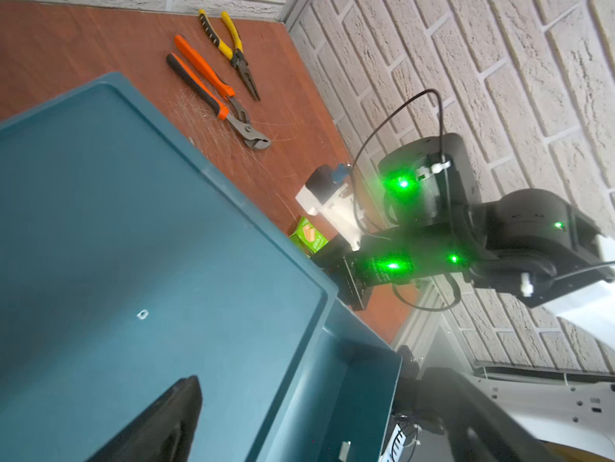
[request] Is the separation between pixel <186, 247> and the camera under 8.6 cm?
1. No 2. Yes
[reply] 1
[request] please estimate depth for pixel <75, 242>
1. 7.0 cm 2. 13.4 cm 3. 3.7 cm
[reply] 2
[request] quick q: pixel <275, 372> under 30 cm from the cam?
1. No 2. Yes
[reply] 2
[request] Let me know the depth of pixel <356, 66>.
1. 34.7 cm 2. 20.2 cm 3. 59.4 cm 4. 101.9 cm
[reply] 3
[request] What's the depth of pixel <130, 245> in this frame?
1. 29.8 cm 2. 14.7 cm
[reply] 2
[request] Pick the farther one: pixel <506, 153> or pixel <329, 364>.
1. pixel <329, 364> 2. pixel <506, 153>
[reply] 2
